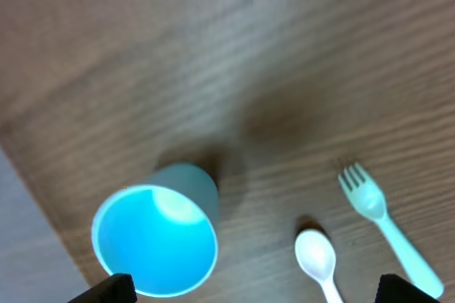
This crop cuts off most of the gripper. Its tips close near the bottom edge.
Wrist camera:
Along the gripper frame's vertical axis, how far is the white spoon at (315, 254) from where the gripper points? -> down 10.2 centimeters
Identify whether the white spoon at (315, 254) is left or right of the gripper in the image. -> right
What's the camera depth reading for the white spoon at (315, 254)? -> 27.1 centimeters
